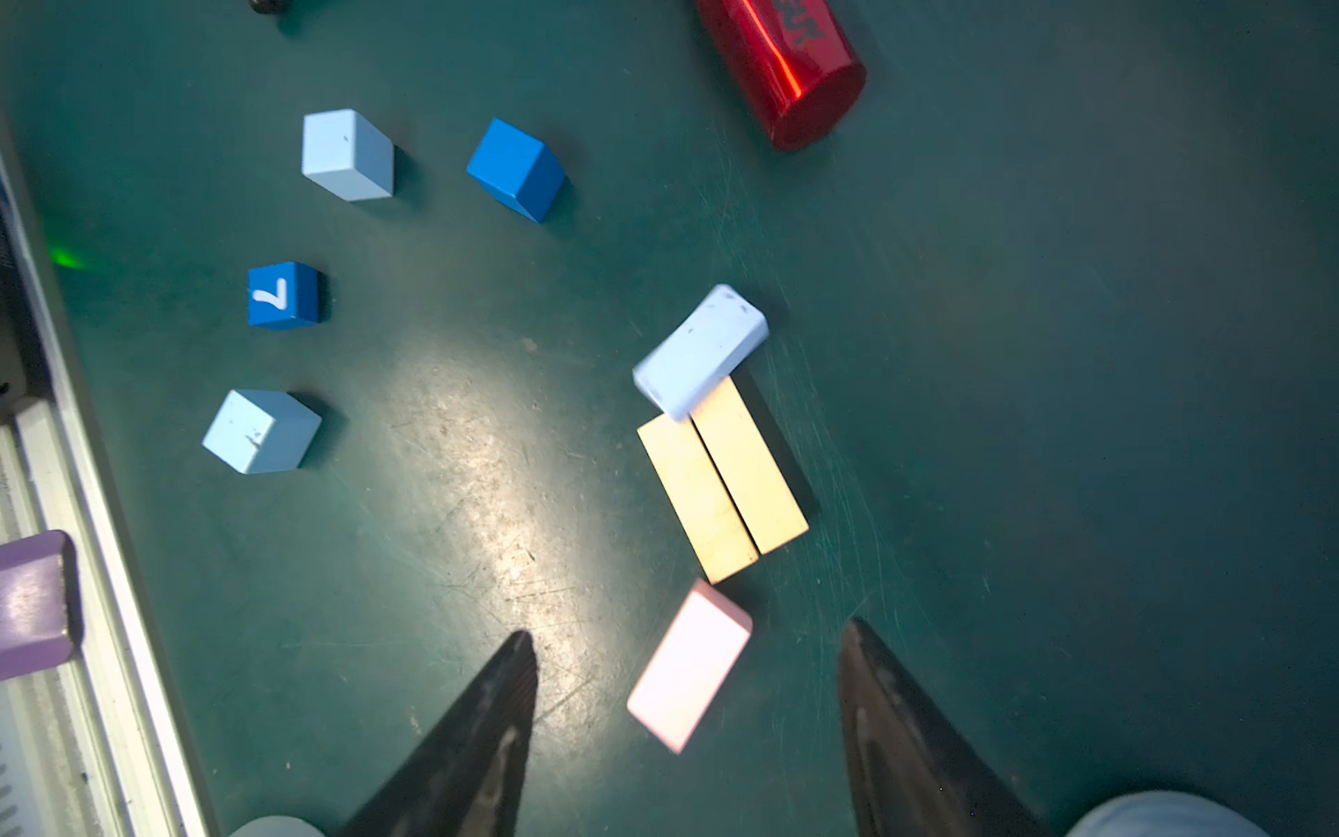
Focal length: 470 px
The overall length of the light-blue flat block at pixel (701, 352) works out to 6 centimetres.
As far as I can tell, the pink block at pixel (689, 667) is 20 centimetres from the camera.
The width of the light-blue flat block at pixel (701, 352) is 3 centimetres.
